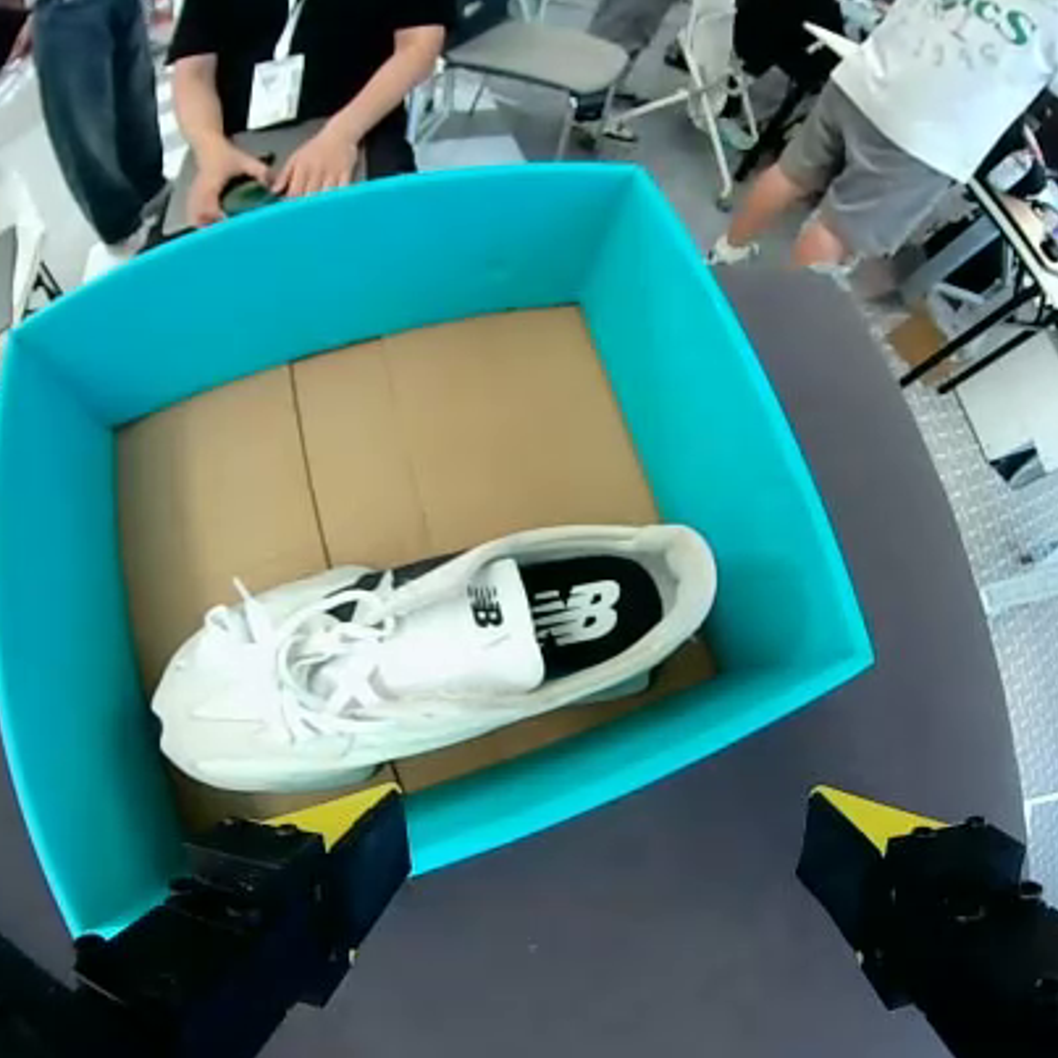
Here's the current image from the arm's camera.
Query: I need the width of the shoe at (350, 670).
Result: About 7.6 centimeters
